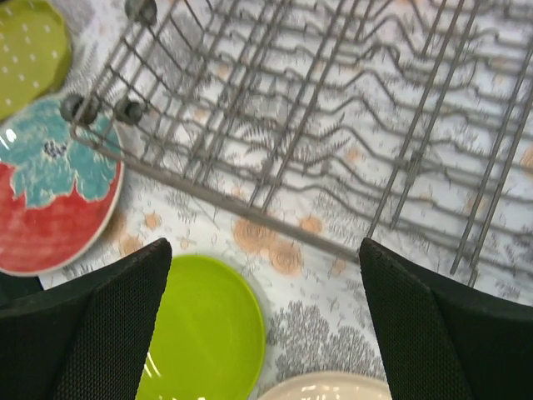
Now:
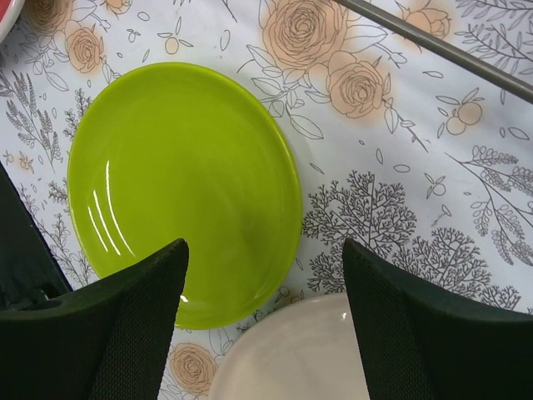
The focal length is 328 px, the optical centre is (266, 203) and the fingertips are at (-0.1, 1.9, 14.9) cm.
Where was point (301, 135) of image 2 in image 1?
[260, 285]
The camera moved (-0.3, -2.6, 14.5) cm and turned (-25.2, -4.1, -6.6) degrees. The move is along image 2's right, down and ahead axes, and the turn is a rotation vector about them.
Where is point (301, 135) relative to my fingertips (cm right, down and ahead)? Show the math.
Same point in image 1: (260, 285)
Lens distortion: small, but the shift is too small to rely on once the turn is undone
Depth by eye ≈ 17.3 cm
Right of the camera = (x - centre x) × depth / focal length = (301 - 266) × 17.3 / 328 = 1.8 cm
Down from the camera = (y - centre y) × depth / focal length = (135 - 203) × 17.3 / 328 = -3.6 cm
Offset = (right, down, depth) - fingertips = (1.8, -3.6, 17.3) - (-0.1, 1.9, 14.9) = (1.9, -5.5, 2.4) cm
If I closed now, would that point be between the fingertips? no
